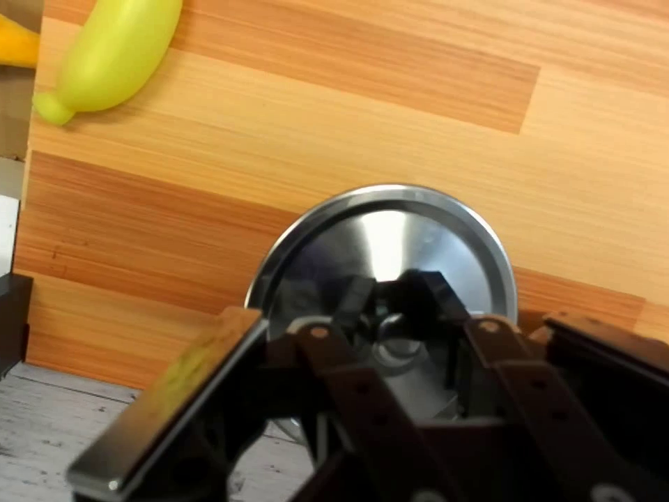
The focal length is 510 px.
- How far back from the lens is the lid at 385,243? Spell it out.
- eighteen centimetres
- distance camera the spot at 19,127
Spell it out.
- thirty-six centimetres
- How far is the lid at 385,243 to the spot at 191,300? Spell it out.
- thirteen centimetres
